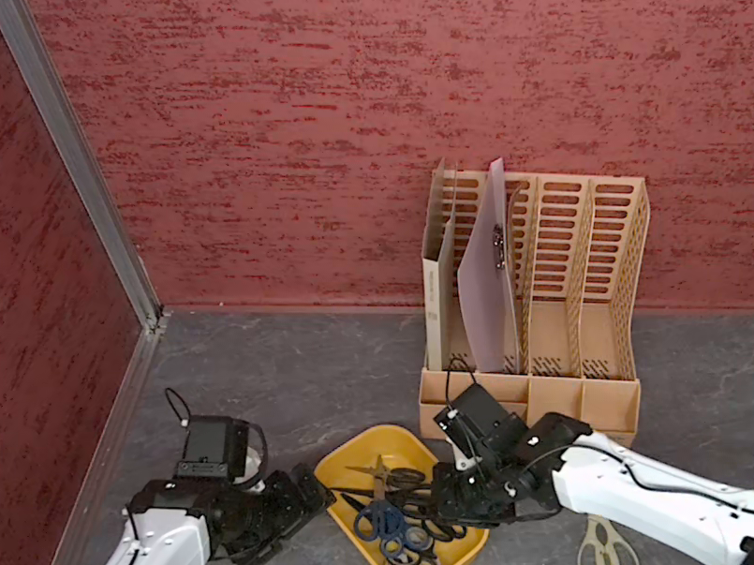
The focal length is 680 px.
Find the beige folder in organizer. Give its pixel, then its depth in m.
(436, 334), 0.963 m
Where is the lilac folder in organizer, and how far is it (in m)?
(493, 334), 1.099 m
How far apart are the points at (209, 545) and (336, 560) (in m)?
0.347
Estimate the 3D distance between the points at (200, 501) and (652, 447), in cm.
70.9
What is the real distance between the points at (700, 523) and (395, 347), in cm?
74.2
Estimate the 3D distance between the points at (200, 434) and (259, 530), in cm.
13.0
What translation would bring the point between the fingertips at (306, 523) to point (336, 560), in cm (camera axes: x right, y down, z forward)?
2.8, 6.6, 6.5
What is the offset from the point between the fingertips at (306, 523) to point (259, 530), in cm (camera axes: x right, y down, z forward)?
-2.5, -2.0, -12.7
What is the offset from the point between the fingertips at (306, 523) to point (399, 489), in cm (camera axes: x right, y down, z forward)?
11.1, -2.4, 11.6
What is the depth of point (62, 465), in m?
1.003
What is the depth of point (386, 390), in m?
1.129
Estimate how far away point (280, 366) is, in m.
1.153
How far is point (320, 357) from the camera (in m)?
1.167
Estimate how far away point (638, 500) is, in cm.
55.3
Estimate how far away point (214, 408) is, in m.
1.102
